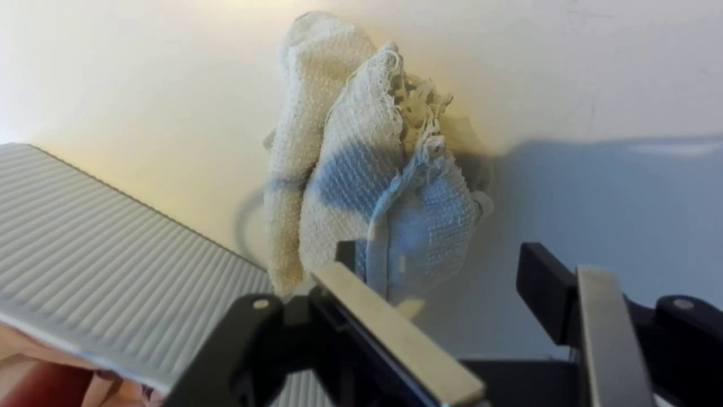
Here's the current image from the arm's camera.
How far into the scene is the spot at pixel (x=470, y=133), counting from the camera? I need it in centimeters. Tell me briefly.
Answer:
Depth: 31.1 centimetres.
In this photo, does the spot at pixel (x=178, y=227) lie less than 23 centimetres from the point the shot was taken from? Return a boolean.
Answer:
False
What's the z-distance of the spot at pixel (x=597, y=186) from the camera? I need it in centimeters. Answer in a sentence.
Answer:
The spot at pixel (x=597, y=186) sits about 32.9 centimetres away.
